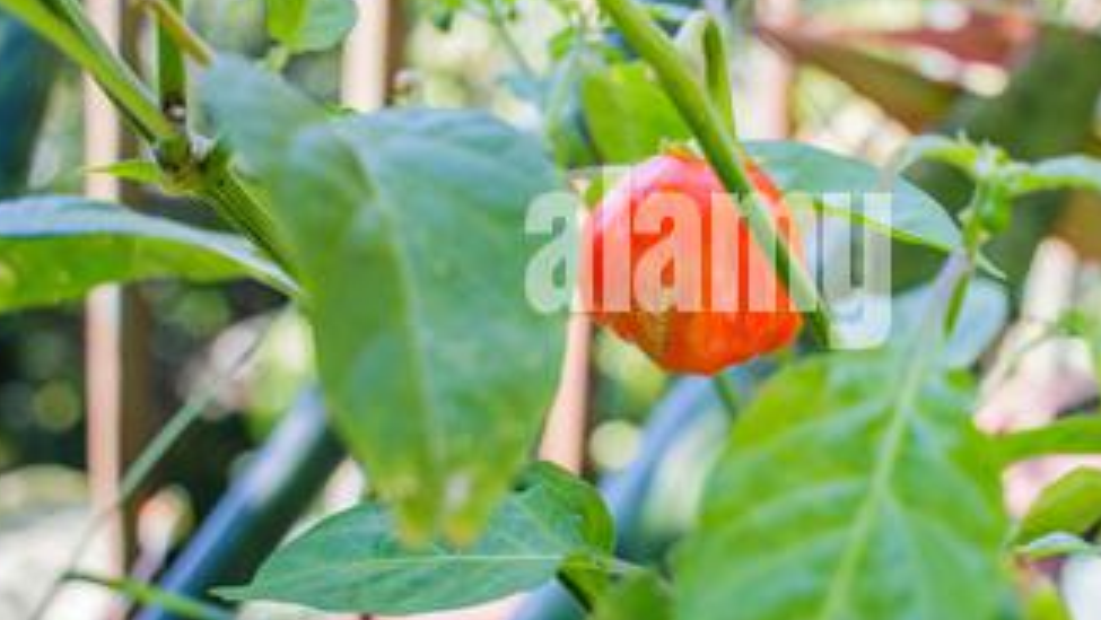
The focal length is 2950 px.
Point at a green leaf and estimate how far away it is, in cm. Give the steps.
Pixel: (411, 282)
Edges: (238, 59), (499, 499)
Apparent size = √((499 - 238)² + (499 - 59)²) = 512 px
Physical size ≈ 7.3 cm
Distance = focal length × physical size / apparent size = 2950 × 7.3 / 512 = 42.1 cm
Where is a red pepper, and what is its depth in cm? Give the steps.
Pixel: (686, 269)
Edges: (614, 188), (763, 354)
Apparent size = √((763 - 614)² + (354 - 188)²) = 223 px
Physical size ≈ 4.2 cm
Distance = focal length × physical size / apparent size = 2950 × 4.2 / 223 = 55.6 cm
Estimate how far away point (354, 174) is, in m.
0.433
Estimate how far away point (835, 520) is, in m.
0.439
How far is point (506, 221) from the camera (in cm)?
44.2
